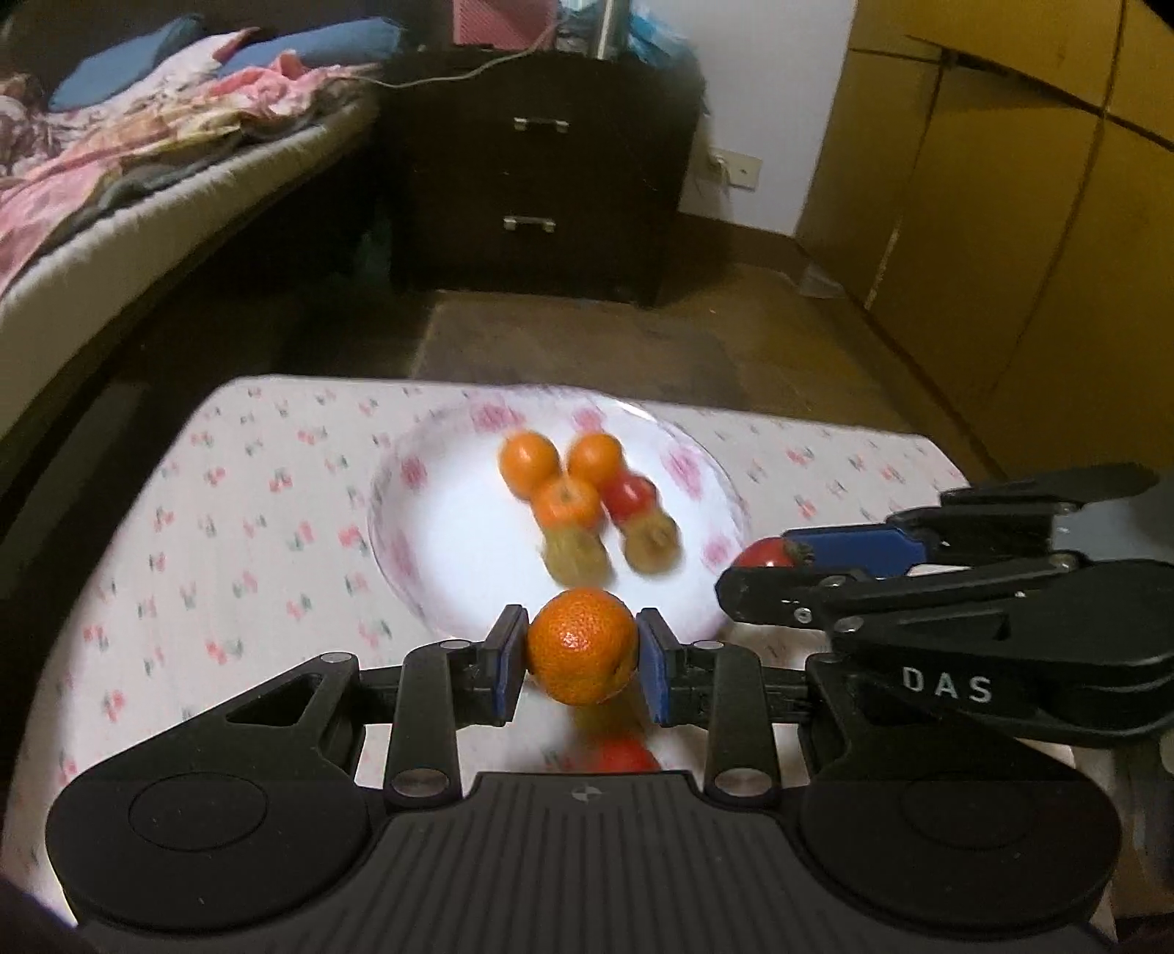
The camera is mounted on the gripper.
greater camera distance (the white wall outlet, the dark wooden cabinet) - the white wall outlet
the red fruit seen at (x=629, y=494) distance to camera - 27.5 cm
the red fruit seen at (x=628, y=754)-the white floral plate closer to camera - the red fruit
